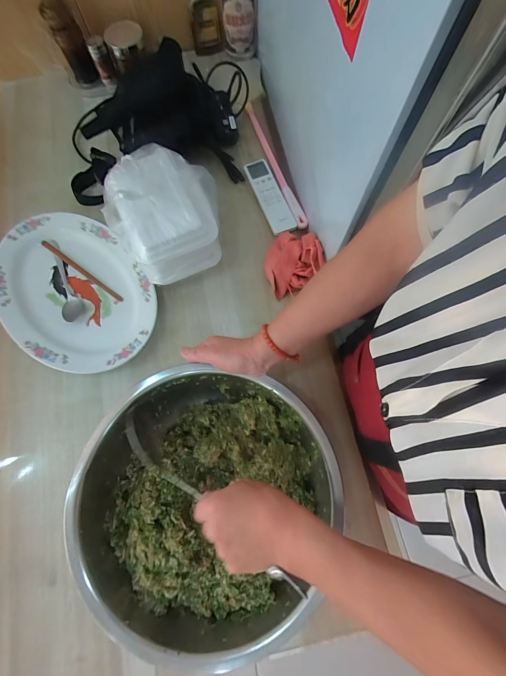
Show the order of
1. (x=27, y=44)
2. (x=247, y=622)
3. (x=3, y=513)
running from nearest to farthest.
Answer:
(x=247, y=622)
(x=3, y=513)
(x=27, y=44)

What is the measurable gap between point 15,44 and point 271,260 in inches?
28.23

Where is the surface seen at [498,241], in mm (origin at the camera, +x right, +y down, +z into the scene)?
(151, -59, 192)

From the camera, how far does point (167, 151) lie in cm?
51.7

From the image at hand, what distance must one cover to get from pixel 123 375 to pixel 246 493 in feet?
1.108

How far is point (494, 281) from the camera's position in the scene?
0.195m

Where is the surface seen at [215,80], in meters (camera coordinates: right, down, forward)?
(-0.084, -0.574, 0.697)

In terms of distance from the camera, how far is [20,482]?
1.654 feet

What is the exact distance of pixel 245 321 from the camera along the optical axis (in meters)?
0.602

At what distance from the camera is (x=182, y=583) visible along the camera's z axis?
39.7 cm

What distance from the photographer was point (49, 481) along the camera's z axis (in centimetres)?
50.9

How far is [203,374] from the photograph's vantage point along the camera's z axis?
457 mm

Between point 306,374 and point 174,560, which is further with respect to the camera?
point 306,374

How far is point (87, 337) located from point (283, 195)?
49.5cm

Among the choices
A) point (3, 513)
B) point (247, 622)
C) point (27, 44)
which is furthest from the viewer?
point (27, 44)

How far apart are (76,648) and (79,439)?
29.1 cm

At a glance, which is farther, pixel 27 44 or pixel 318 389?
pixel 27 44

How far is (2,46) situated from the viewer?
26.02 inches

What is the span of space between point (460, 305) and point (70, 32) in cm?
88.4

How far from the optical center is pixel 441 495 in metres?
0.243

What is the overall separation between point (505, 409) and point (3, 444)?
2.231 ft

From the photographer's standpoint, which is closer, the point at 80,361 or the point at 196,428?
the point at 196,428

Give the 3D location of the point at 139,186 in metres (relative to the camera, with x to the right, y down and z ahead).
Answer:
(-0.171, -0.227, 0.468)
